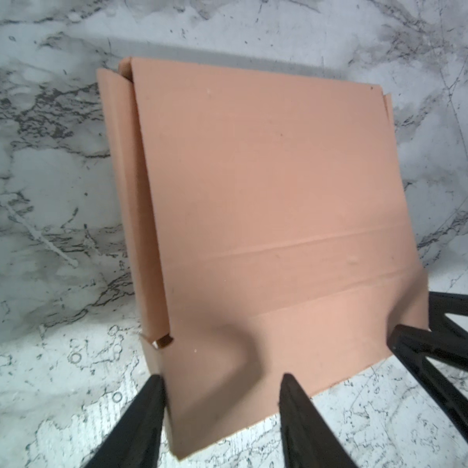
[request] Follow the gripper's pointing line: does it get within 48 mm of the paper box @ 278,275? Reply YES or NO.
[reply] YES
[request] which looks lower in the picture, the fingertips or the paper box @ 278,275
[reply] the fingertips
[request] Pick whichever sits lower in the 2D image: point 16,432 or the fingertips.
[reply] point 16,432
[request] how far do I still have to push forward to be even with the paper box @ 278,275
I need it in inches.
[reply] 1.2
